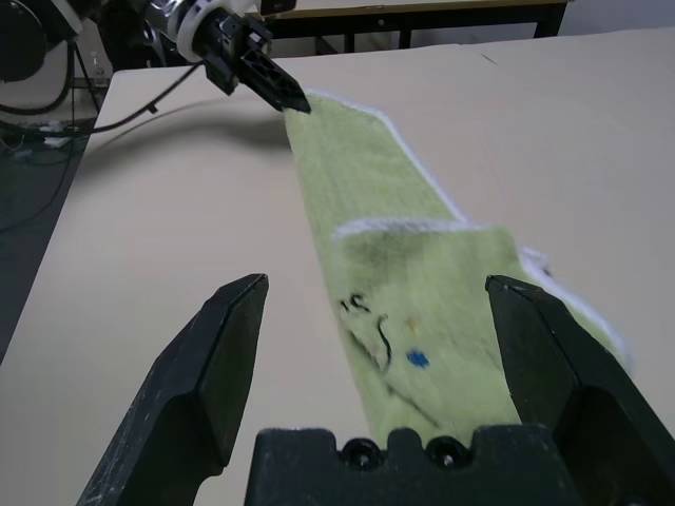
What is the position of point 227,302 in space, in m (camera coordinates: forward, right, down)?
(0.101, -0.026, 0.012)

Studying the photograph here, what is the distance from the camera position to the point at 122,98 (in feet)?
1.659

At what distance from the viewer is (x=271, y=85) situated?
0.406m

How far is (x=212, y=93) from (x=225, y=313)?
503 mm

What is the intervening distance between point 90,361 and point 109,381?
1.9cm

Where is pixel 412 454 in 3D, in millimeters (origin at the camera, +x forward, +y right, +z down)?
(60, 12, 29)

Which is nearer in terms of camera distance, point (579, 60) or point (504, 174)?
point (504, 174)

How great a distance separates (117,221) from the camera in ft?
1.023

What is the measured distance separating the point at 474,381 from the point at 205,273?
0.174 metres

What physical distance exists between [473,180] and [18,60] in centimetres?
40.2

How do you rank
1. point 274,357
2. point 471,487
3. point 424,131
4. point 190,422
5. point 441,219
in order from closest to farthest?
point 471,487
point 190,422
point 274,357
point 441,219
point 424,131

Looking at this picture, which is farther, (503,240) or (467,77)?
(467,77)

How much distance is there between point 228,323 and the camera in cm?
9.5

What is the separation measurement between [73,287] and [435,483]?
0.268 meters

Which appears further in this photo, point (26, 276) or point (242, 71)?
point (242, 71)

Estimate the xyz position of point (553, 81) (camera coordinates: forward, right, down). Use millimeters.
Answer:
(616, 332, -259)

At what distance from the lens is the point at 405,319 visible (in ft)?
0.783

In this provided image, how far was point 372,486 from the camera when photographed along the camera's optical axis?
5.5 cm

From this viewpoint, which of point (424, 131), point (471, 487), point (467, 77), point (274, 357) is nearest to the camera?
point (471, 487)

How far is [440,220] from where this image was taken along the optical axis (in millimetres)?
315

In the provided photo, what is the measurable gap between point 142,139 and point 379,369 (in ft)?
1.149

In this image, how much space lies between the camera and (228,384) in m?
0.092

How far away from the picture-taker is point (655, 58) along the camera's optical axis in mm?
742
